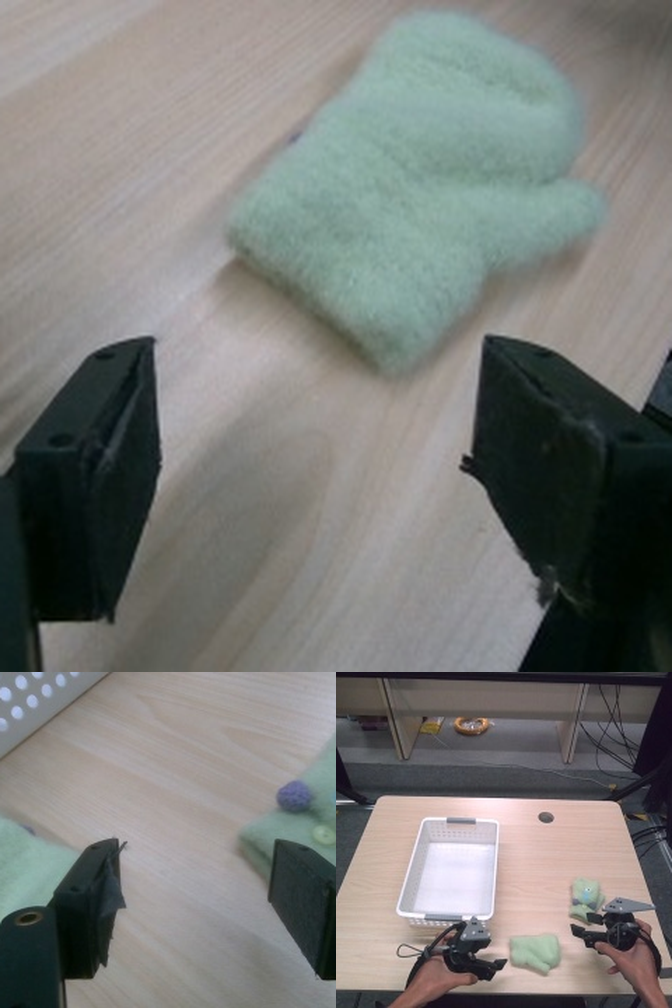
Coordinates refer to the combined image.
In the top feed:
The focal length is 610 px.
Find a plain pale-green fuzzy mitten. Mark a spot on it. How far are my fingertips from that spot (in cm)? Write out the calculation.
Where the fingertips would meet: at (323, 376), depth ≈ 11.4 cm
Plain pale-green fuzzy mitten: at (421, 181), depth ≈ 15.2 cm
Forward = object depth - fingertip depth = 15.2 - 11.4 = 3.8 cm
Right of the fingertips ≈ 2.8 cm
Down from the fingertips ≈ -4.6 cm
Total distance = √(forward² + right² + down²) = √(3.8² + 2.8² + (-4.6)²) = 6.6 cm
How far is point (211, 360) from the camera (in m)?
0.147
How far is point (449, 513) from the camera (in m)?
0.141
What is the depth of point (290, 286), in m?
0.151
